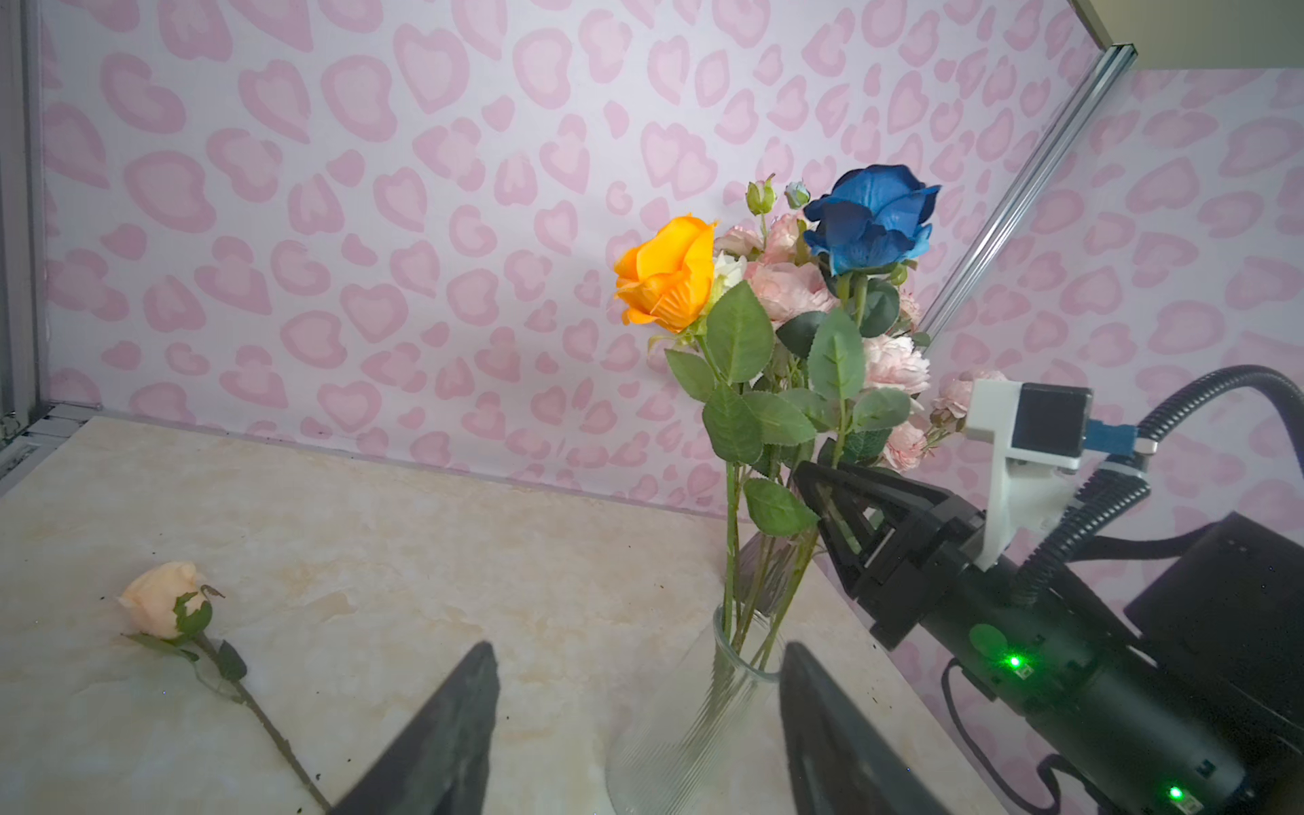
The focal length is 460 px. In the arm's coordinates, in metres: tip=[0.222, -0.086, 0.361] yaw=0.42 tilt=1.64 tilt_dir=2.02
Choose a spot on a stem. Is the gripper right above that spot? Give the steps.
Stem: at (201, 640)
Spot straight below the gripper: below the image
Offset right in the image ≈ -0.212 m
Offset up in the image ≈ 0.204 m
Image right, in the arm's axes = (cos(yaw), sin(yaw)) = (cos(0.42), sin(0.42)) = (0.913, 0.408)
Image up, in the arm's axes = (-sin(yaw), cos(yaw)) = (-0.408, 0.913)
Move = offset right × image right + offset up × image up = -0.212 × (0.913, 0.408) + 0.204 × (-0.408, 0.913) = (-0.277, 0.100) m
Target = tip + move = (0.222, -0.086) + (-0.277, 0.100) = (-0.055, 0.014) m
Length of the move = √((-0.277)² + 0.100²) = 0.294 m
Lined up (within 0.02 m)? 0.294 ≥ 0.02, so no
